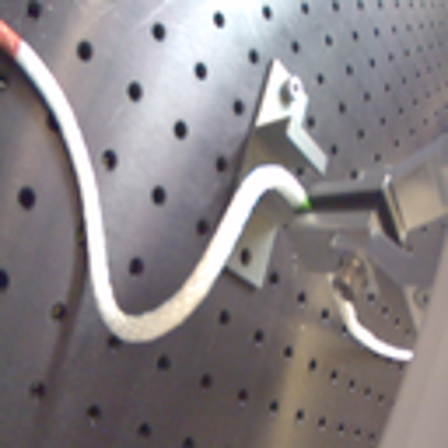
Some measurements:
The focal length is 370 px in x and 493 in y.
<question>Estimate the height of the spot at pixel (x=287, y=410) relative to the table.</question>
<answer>approx. 0.000 m</answer>
